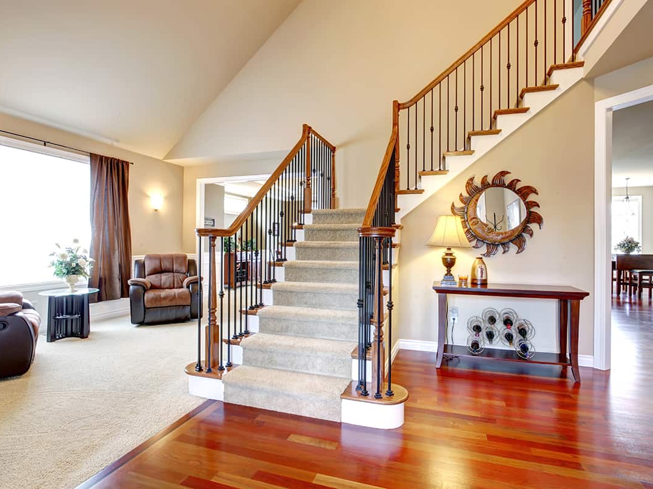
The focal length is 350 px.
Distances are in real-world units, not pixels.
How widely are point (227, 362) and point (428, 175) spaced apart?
8.53 feet

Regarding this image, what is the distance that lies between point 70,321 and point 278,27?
16.3 feet

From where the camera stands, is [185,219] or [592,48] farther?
[185,219]

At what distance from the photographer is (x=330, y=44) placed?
512 cm

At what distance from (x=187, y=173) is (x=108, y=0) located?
314 cm

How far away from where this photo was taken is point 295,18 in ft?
17.4

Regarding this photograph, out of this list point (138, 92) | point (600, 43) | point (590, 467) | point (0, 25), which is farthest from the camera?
point (138, 92)

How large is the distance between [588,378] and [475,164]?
215cm

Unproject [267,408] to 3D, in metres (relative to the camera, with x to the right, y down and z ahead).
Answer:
(-0.40, 1.13, 2.41)

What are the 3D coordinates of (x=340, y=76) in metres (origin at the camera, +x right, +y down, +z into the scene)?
(0.21, -2.44, 5.07)

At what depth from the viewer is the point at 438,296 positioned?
3.32m

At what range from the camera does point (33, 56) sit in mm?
3745

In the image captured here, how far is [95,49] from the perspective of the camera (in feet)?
13.2

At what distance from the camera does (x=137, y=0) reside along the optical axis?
12.7 ft

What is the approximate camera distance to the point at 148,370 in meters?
3.10

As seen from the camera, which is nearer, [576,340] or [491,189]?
[576,340]

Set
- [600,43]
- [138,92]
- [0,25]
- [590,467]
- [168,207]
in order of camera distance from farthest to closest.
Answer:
[168,207] > [138,92] > [0,25] > [600,43] > [590,467]

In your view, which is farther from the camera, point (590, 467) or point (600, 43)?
point (600, 43)

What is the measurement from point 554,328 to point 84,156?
20.3ft

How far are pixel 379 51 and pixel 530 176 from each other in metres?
2.80

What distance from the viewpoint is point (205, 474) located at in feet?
5.73

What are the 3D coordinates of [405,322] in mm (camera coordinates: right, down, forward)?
(859, 848, 3789)

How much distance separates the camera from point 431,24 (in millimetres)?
4599
